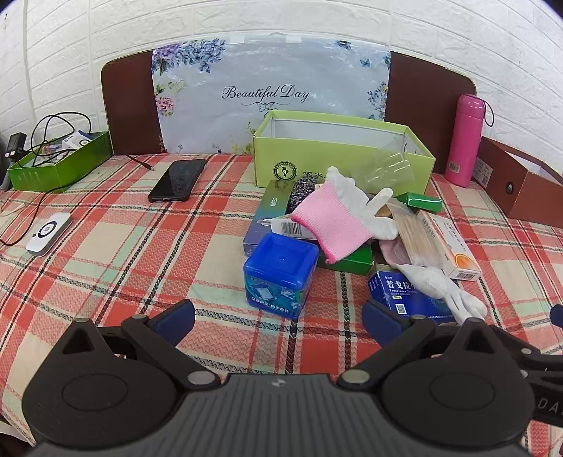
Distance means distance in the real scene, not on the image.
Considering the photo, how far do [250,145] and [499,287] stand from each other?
20.71 inches

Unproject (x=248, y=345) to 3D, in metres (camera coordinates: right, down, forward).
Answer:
(-0.026, 0.095, 0.215)

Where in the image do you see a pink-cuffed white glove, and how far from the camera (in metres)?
(334, 218), 0.244 metres

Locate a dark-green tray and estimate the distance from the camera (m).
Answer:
(61, 165), 0.405 m

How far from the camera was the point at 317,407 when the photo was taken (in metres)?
0.049

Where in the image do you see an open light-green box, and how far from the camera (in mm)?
(338, 155), 354 mm

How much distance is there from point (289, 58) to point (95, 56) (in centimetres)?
48.7

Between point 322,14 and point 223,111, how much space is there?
0.286m

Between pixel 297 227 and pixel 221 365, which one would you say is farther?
pixel 297 227

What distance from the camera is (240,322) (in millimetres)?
234

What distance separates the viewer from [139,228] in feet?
1.106

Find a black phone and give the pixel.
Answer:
(178, 181)

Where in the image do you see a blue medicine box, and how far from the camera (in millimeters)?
[401,292], 214 millimeters

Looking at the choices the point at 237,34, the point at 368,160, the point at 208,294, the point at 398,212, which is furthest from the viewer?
the point at 237,34

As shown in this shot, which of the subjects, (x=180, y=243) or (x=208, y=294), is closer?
(x=208, y=294)

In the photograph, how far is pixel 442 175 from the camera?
1.606 ft

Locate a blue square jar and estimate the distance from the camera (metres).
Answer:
(280, 274), 0.211 metres

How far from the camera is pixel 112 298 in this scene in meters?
0.245

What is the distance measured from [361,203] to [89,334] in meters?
0.284

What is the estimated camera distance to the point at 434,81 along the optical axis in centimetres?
38.4

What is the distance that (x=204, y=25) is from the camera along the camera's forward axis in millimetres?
382

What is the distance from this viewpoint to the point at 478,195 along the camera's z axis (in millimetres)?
420

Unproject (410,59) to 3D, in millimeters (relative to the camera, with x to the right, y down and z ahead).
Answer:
(254, -342, 368)
